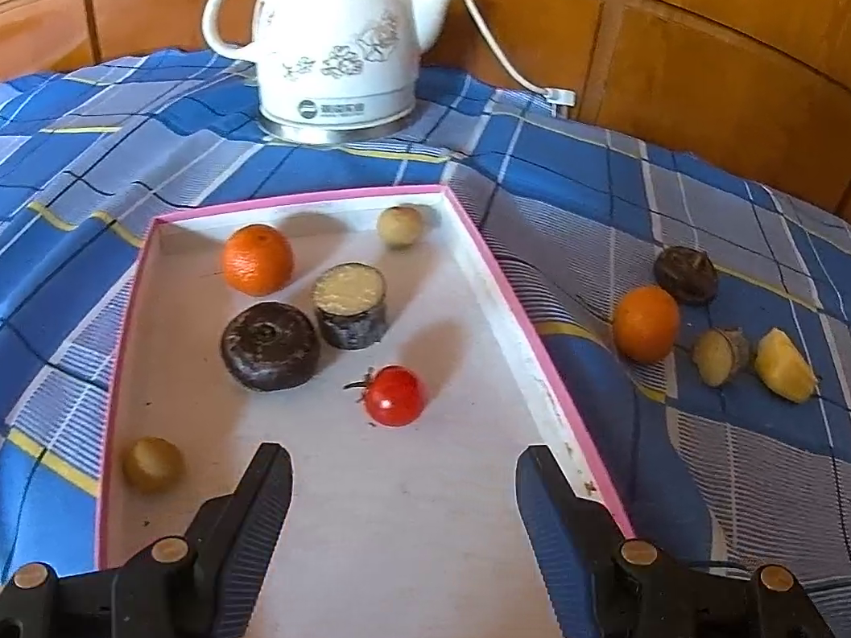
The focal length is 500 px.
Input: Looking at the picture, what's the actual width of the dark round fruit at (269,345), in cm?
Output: Approx. 4.4 centimetres.
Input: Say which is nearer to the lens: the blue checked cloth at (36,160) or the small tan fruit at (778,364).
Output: The small tan fruit.
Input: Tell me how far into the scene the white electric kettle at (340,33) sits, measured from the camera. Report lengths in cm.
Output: Approx. 34.1 centimetres.
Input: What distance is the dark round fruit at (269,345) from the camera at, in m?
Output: Approx. 0.214 metres.
